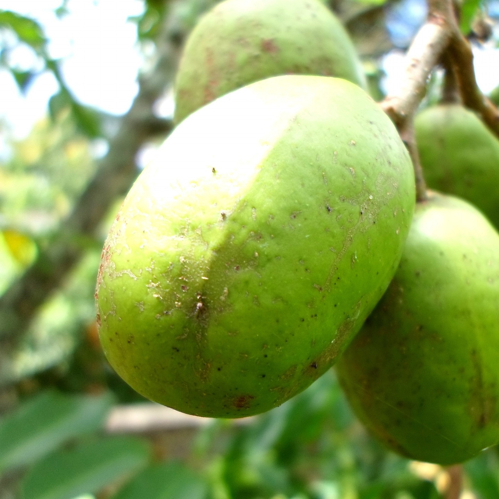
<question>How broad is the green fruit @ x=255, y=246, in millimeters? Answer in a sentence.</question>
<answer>I'd estimate 50 millimetres.</answer>
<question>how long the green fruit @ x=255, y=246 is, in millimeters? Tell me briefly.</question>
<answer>70 millimetres or so.</answer>
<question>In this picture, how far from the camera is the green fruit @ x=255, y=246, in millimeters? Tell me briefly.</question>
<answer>Estimated at 168 millimetres.</answer>
